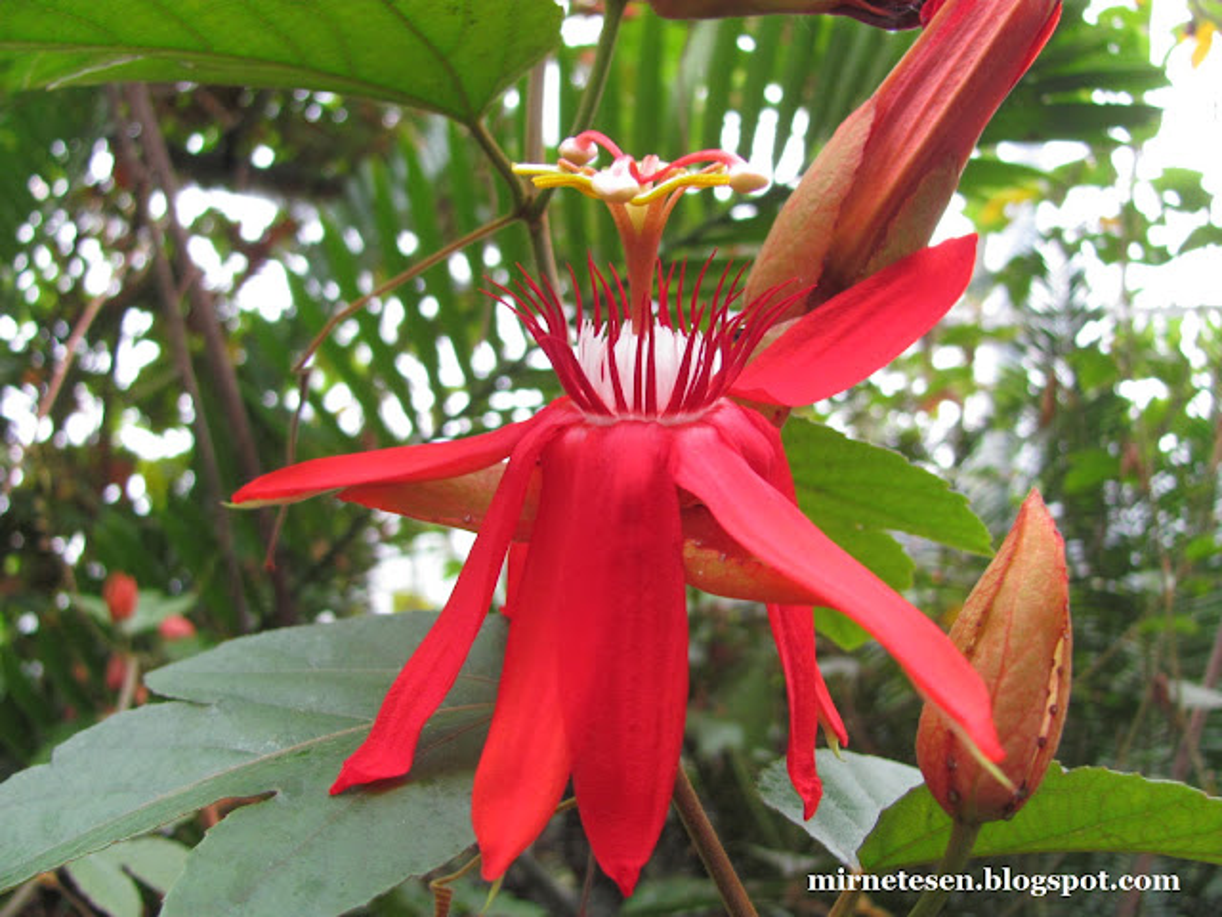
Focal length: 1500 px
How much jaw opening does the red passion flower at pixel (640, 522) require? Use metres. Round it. 0.08
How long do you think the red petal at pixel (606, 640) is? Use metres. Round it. 0.05
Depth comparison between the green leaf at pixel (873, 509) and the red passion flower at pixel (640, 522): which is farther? green leaf
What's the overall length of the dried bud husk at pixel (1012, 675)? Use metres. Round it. 0.04
